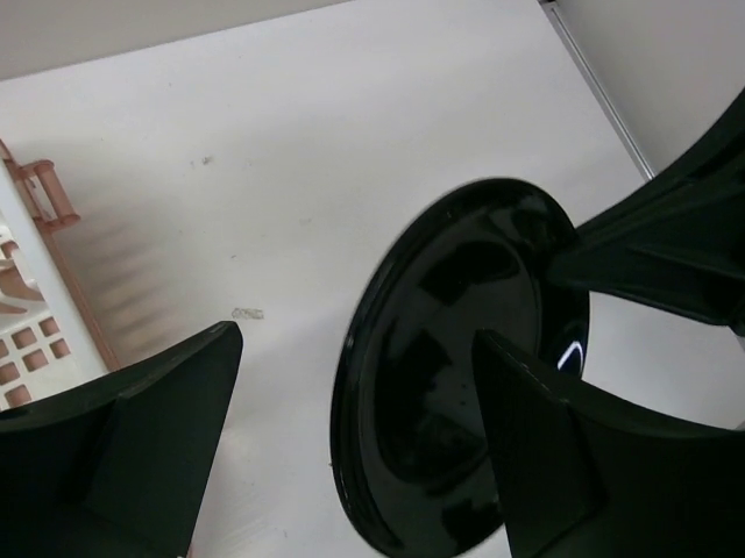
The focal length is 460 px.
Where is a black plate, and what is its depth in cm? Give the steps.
Location: (461, 273)
Edges: (365, 537), (545, 193)
Size in the image = sqrt((545 - 365)^2 + (537 - 193)^2) = 388 px
True size: about 14.4 cm
Depth = focal length * true size / size in the image = 460 * 14.4 / 388 = 17.1 cm
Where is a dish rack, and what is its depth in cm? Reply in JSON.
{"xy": [55, 349], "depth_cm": 39.1}
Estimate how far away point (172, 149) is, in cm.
46.9
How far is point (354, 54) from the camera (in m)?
0.55
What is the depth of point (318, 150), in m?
0.51
